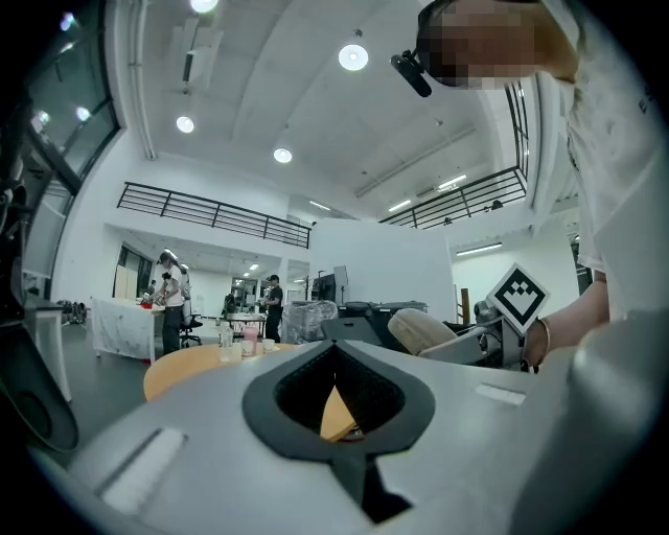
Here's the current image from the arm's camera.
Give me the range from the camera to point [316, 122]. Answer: 3.76 m.
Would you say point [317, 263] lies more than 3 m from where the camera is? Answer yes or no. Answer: Yes.
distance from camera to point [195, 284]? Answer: 5.89 m.
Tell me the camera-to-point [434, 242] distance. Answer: 2.12 m.
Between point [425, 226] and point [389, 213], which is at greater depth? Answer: Point [389, 213].
